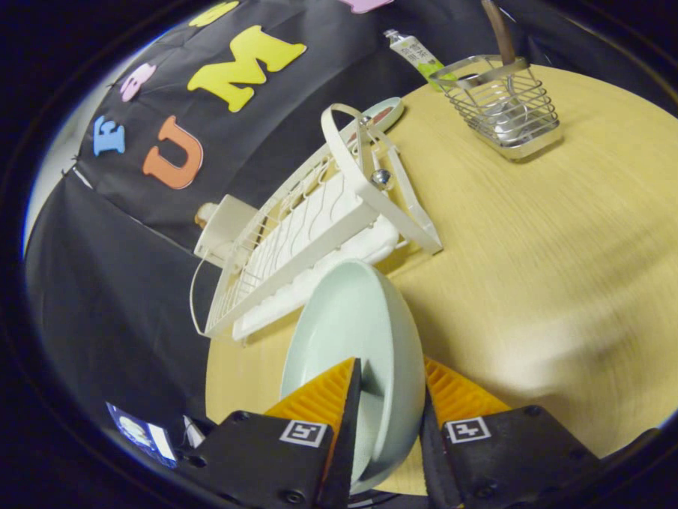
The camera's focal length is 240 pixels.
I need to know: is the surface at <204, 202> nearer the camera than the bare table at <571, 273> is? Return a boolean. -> false
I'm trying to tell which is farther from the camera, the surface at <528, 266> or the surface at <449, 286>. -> the surface at <449, 286>
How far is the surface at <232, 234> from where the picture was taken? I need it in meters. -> 0.605 meters
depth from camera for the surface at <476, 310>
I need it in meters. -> 0.127 meters
